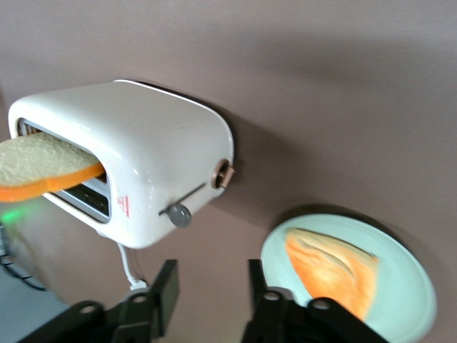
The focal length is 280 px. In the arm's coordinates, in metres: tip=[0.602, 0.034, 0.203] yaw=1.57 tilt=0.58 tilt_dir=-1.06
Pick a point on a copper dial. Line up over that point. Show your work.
Copper dial: pixel (223, 173)
Where the gripper would land: (312, 155)
Offset right in the image: about -0.093 m
Offset up in the image: about -0.023 m
Image right, in the arm's axes = (cos(yaw), sin(yaw)) = (cos(1.57), sin(1.57)) = (0.001, 1.000)
Image up, in the arm's axes = (-sin(yaw), cos(yaw)) = (-1.000, 0.001)
Move = offset right * image right + offset up * image up = -0.093 * (0.001, 1.000) + (-0.023) * (-1.000, 0.001) = (0.023, -0.093) m
Target = tip + move = (0.602, 0.034) + (0.023, -0.093) = (0.625, -0.059) m
Length of the move = sqrt(0.023^2 + (-0.093)^2) = 0.096 m
Lined up before moving (within 0.02 m)? 0.096 >= 0.02, so no
